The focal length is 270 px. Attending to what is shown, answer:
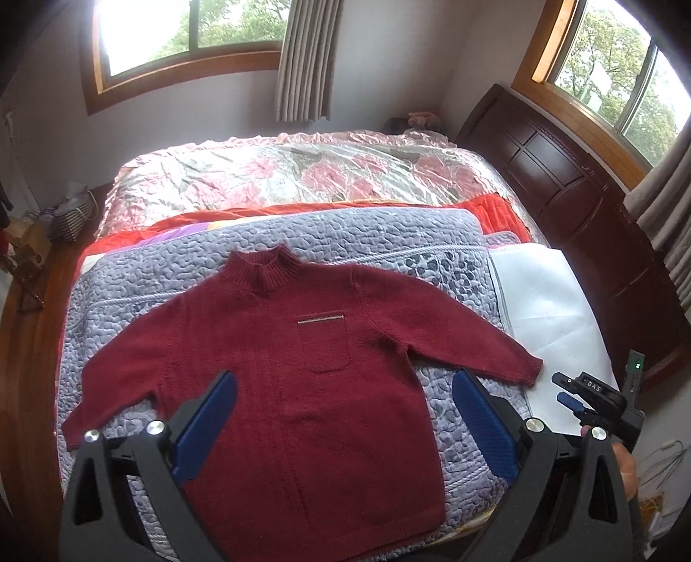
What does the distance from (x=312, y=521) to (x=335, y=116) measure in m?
2.087

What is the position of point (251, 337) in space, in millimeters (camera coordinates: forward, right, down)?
(458, -172, 80)

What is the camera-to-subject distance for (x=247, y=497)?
31.0cm

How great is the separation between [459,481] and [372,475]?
0.176 meters

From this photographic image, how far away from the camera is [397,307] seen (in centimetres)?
50.8

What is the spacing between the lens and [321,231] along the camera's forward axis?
553mm

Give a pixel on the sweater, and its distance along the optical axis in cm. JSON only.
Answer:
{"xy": [298, 372], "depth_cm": 43.6}

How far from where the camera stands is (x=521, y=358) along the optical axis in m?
0.531

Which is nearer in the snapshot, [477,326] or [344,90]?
[477,326]

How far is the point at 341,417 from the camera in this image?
0.403m

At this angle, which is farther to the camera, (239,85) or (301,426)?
(239,85)

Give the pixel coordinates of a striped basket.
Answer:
(71, 216)

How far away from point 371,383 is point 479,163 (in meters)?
1.248

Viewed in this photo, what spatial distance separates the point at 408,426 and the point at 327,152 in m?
1.173

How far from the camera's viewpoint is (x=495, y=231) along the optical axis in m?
0.869

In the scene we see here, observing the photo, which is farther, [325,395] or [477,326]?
[477,326]

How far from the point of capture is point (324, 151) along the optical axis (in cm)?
113.1

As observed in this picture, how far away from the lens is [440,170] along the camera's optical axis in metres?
1.118

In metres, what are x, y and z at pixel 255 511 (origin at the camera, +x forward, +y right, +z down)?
(0.302, -0.146, 0.350)
